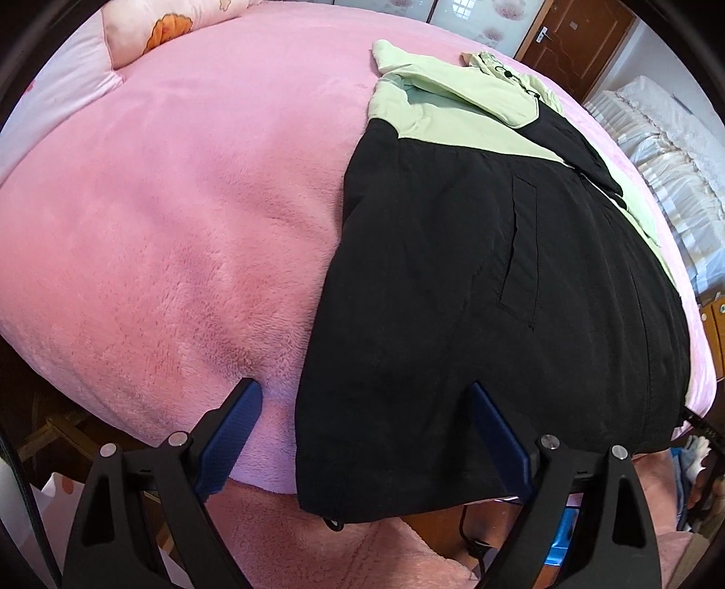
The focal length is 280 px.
### Depth of the spot at pixel (511, 204) minus depth of the spot at pixel (391, 434)? (in cm)
5.0 centimeters

### Estimate how far the spot at pixel (391, 434) lies from the spot at pixel (389, 502) in the physical scene. (in cm)
3.1 centimeters

### What's the z-distance of the spot at pixel (581, 381) from the camera? (in cm)
11.8 centimeters

### how far is it the spot at pixel (511, 204) to the spot at pixel (389, 420)
(in cm)
14.9 centimeters

### Is the spot at pixel (389, 502) out past 5 centimeters from the camera?
yep

### Give the depth of the spot at pixel (485, 411) relative to the camera. (in cm)
9.3 centimeters

### I want to know how far the spot at pixel (389, 420) is from the camera. (in cm)
10.4 centimeters

### Compute the depth of the spot at pixel (476, 318) in camera coordinates. (in cm)
12.1 centimeters

